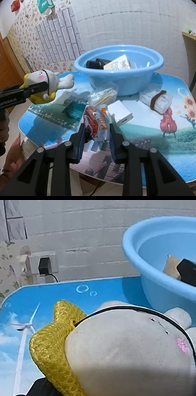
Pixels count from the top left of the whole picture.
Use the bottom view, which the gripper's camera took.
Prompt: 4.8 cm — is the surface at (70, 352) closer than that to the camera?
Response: nope

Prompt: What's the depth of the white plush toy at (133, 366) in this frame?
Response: roughly 8.5 cm

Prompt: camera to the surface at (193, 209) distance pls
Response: roughly 71.9 cm

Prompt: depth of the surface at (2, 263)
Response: roughly 85.0 cm

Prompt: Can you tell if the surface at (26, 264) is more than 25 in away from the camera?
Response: yep

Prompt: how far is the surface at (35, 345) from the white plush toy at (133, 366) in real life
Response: roughly 4.3 cm

